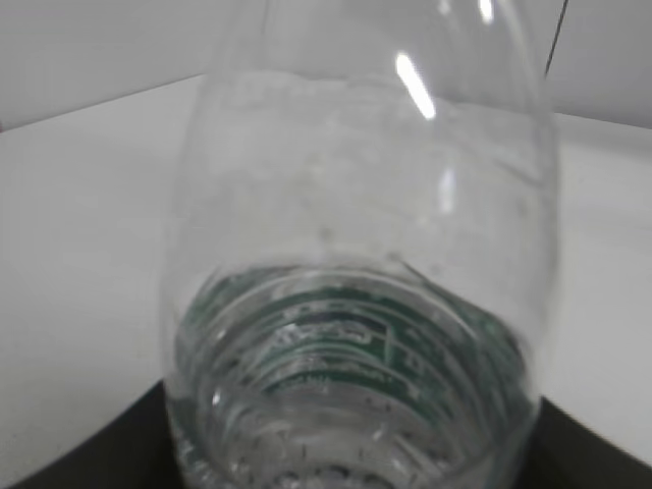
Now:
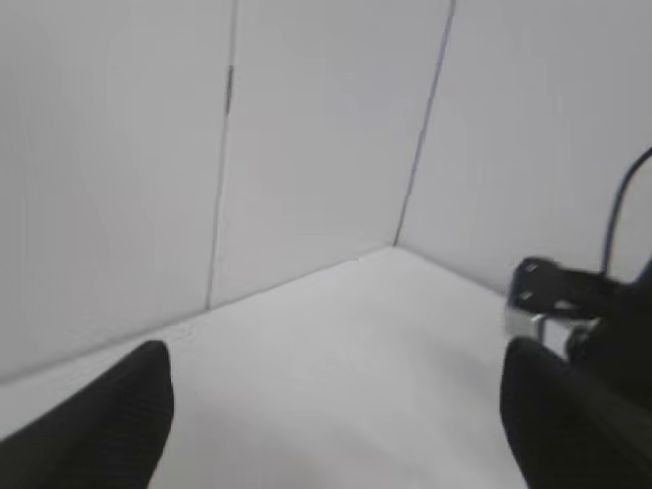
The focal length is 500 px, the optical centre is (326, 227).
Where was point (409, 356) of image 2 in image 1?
[293, 124]
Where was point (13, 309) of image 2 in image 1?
out of view
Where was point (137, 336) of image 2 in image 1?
out of view
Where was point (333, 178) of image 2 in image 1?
out of view
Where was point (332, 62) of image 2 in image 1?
out of view
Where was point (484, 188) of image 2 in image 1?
out of view
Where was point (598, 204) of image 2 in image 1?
out of view
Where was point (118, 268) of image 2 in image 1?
out of view
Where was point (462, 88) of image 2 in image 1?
out of view
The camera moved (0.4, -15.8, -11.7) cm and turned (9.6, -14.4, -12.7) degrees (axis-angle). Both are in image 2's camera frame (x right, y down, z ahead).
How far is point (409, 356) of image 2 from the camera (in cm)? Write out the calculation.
Match in image 1: (293, 124)
Lens distortion: small
Without the rotation = (293, 124) rotated by (-9.6, 14.4, 12.7) degrees = (433, 217)
Disparity in y = 217 − 356 = -139 px
Pixels from centre = 217 − 227 = -10 px
Depth = (focal length × move down − pixels from centre × move ahead) / disparity = (500 × (-15.8) − (-10) × (-11.7)) / (-139) = (-7900 − 117) / (-139) = -8017 / (-139) = 57.7 cm
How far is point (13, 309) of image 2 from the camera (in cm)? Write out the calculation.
Match in image 1: out of view, so can't triangulate
Estimated depth ≈ 41.5 cm
